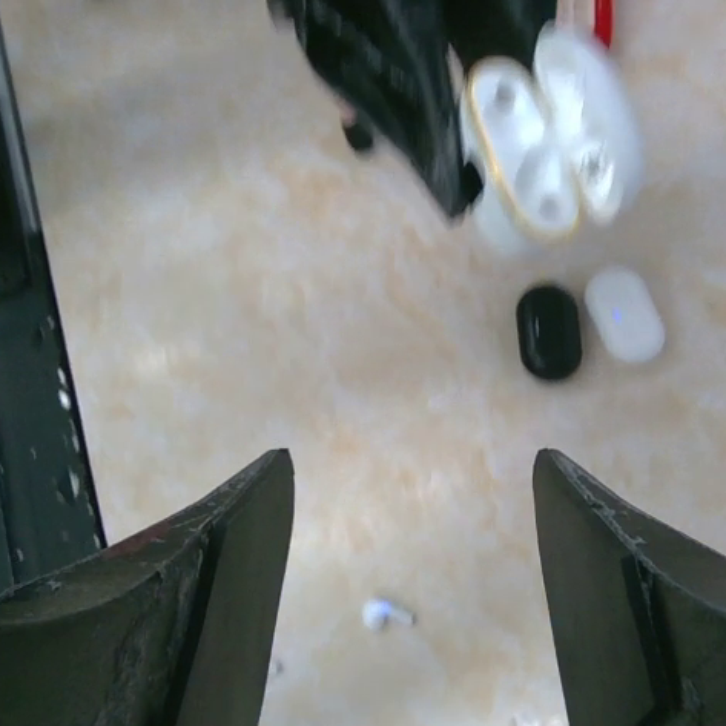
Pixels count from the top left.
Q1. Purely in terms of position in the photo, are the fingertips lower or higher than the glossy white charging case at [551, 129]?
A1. lower

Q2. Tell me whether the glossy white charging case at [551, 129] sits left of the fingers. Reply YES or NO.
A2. NO

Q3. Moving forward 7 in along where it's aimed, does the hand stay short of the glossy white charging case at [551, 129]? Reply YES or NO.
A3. NO

